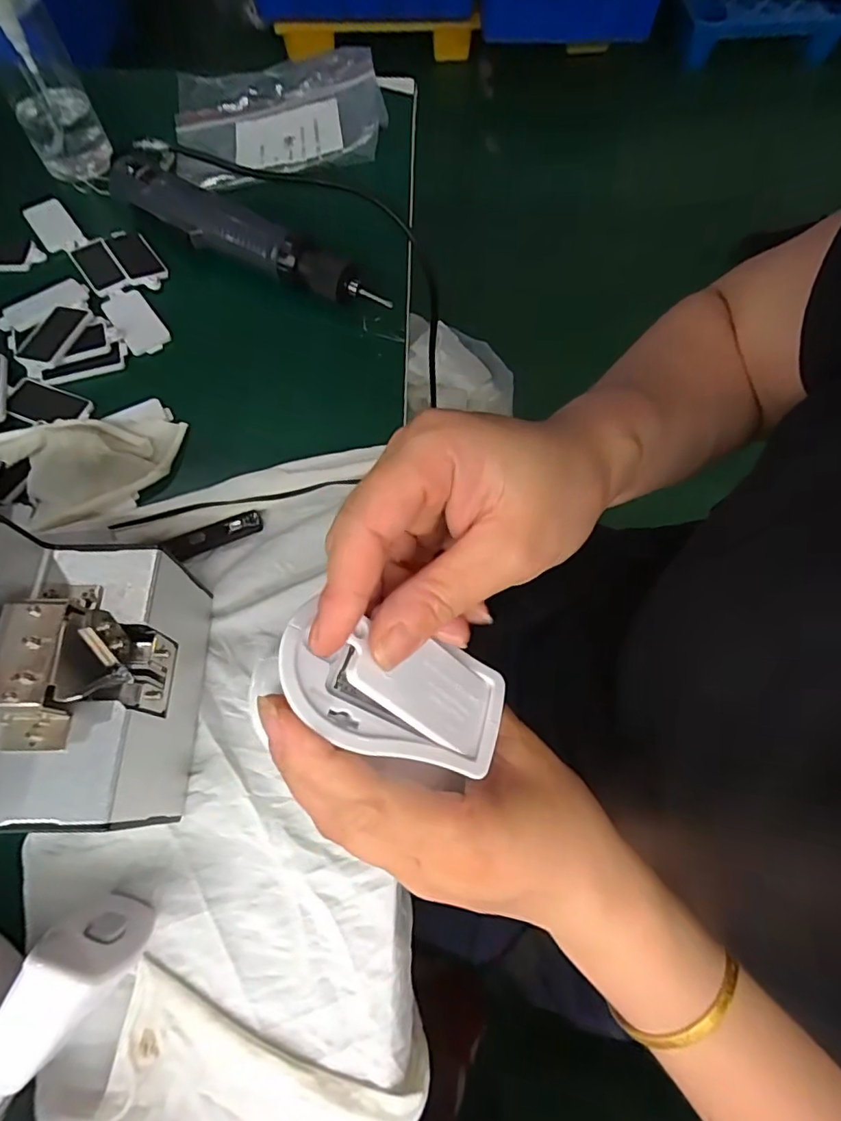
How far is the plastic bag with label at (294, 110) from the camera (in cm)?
51.4
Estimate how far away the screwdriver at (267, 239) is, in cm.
43.1
